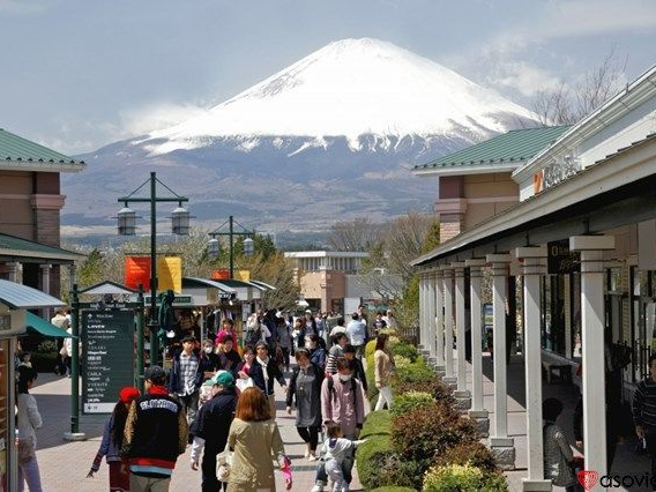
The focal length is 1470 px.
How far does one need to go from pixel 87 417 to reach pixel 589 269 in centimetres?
1605

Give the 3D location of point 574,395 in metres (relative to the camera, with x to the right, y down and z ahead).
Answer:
(4.81, 2.91, 28.77)

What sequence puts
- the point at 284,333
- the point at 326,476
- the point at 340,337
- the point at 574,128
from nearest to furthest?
1. the point at 326,476
2. the point at 340,337
3. the point at 574,128
4. the point at 284,333

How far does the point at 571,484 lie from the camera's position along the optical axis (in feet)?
45.9

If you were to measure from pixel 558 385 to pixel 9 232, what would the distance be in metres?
22.6

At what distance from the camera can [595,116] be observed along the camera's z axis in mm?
27571

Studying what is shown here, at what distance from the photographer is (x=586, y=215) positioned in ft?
42.4

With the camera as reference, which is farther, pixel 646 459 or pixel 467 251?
pixel 467 251

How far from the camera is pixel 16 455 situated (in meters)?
15.2

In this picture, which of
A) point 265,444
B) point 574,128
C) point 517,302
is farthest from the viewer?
point 517,302

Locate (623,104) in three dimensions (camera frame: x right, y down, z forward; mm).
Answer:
(5116, -2453, 25603)

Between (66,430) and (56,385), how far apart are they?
11619 mm

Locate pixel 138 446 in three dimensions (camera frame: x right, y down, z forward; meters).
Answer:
(-1.73, 1.82, 13.39)

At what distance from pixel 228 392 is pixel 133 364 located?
785 cm

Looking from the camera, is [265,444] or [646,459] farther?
[646,459]

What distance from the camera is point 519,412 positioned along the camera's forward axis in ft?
83.4

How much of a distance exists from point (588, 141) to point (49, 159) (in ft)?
77.4

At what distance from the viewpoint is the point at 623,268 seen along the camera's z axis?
26.2 m

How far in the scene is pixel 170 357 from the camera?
28618 millimetres

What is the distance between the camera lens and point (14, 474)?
48.3 feet

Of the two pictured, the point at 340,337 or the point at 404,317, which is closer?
the point at 340,337

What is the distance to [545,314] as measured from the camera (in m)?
39.2

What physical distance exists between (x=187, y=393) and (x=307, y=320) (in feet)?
64.2
